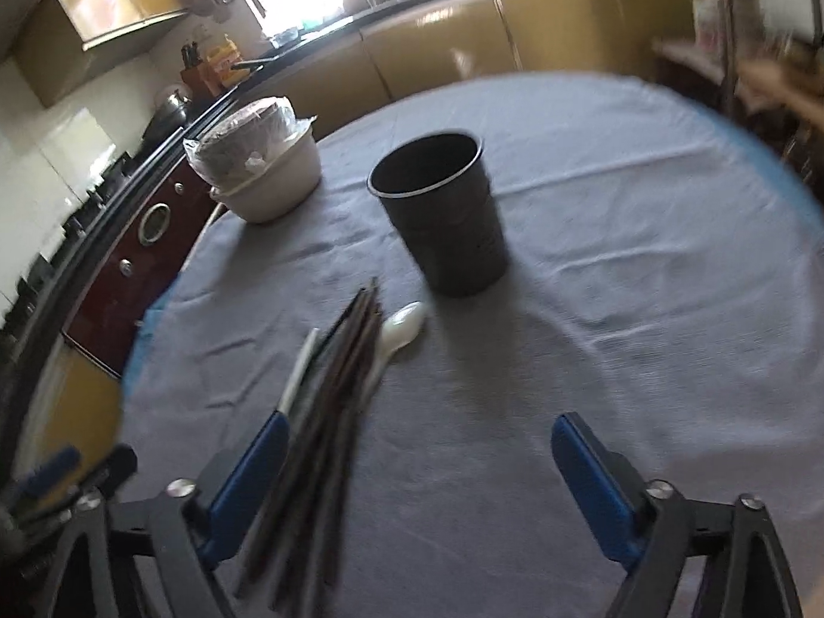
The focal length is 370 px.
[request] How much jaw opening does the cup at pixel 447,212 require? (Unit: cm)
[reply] My estimate is 7.1 centimetres.
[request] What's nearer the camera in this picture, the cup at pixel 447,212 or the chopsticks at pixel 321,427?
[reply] The cup is the nearer one.
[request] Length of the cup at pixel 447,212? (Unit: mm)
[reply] close to 125 millimetres
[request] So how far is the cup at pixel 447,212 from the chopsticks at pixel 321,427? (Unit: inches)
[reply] Somewhere around 6.8 inches.
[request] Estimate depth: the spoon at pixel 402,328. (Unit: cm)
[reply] It's 27.2 centimetres away.
